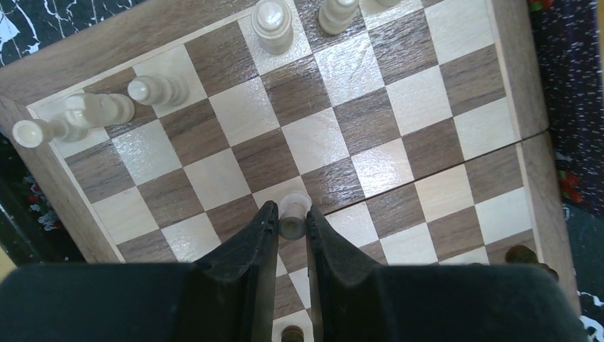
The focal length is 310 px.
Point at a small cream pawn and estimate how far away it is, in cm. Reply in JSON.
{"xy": [156, 89], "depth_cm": 13.3}
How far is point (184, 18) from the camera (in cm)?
15.7
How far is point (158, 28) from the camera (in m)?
0.158
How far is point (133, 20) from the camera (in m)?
0.157
